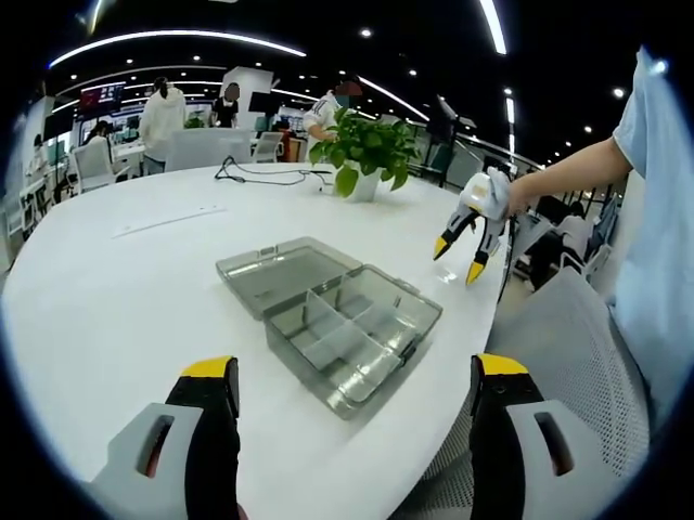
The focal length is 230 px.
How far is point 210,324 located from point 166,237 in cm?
24.1

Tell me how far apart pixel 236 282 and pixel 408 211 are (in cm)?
65.7

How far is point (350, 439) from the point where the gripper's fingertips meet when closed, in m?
0.090

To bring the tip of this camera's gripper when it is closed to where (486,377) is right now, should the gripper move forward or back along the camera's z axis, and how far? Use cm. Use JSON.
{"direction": "back", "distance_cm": 3.7}

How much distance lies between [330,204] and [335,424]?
1.885 feet

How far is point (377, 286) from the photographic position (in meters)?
0.290

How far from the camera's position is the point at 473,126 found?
4147 millimetres

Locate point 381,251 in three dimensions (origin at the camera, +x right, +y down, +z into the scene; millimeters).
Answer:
(56, -14, 445)

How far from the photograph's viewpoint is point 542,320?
0.219 meters

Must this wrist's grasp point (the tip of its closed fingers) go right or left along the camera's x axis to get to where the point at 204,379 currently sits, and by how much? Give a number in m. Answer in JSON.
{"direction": "left", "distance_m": 0.061}

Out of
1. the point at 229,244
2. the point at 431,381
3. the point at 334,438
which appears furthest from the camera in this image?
the point at 229,244

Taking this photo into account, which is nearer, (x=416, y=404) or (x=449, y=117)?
(x=416, y=404)

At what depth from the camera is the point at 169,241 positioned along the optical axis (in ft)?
1.009

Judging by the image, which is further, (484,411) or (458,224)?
(458,224)

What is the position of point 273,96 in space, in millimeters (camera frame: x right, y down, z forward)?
(-1290, -2651, 2895)

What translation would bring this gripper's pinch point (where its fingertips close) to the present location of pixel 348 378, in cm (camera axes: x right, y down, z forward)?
(-0.7, 5.4, 7.9)

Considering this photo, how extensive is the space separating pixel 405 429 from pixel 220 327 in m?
0.207

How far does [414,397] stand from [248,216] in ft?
1.497

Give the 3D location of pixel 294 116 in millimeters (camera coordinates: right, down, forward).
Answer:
(-1360, -3329, 4480)

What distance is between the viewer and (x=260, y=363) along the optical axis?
0.610ft

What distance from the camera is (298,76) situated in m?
3.966

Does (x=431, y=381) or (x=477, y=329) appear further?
(x=477, y=329)

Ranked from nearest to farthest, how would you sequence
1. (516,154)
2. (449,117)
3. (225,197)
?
(225,197) → (449,117) → (516,154)

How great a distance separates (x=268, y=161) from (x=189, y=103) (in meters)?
3.723

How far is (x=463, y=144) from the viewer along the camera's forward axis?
14.567ft

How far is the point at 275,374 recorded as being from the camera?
181 millimetres

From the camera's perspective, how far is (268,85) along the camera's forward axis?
157.17 inches
